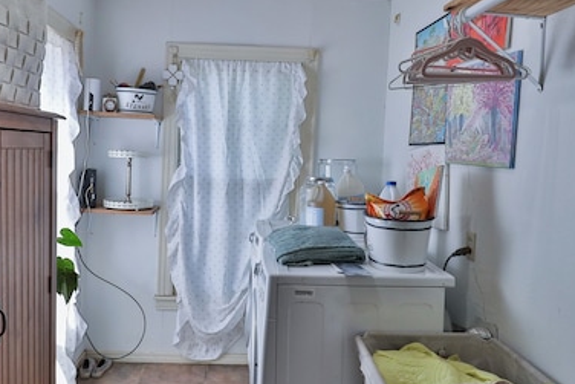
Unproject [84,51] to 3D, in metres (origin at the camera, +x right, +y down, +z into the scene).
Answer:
(-1.24, -0.86, 2.40)

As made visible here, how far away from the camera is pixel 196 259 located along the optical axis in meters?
2.74

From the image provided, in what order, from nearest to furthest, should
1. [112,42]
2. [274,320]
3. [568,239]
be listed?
1. [568,239]
2. [274,320]
3. [112,42]

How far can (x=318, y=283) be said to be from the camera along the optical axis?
5.14 feet

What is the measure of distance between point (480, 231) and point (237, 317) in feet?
5.45

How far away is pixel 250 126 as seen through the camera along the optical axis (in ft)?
8.79

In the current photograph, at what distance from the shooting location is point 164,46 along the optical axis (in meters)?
2.56

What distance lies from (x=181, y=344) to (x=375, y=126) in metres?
1.90

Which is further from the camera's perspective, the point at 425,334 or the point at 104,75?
the point at 104,75

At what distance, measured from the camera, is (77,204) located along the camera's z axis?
7.69ft

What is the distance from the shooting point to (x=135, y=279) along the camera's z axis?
2.76m

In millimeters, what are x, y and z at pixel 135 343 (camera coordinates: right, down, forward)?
(-1004, 973, 2819)

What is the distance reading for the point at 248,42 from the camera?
2.63m

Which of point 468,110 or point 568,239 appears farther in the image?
point 468,110

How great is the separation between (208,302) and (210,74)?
1.46 meters

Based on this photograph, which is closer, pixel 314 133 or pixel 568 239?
pixel 568 239

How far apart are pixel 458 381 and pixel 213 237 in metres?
1.70

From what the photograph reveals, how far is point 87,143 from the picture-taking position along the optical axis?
256cm

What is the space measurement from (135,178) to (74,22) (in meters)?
1.00

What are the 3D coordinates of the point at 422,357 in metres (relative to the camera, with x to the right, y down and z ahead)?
(0.43, 0.52, 1.48)

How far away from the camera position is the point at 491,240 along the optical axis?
64.2 inches

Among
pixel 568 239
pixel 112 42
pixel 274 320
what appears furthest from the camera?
pixel 112 42

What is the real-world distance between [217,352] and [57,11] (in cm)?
225
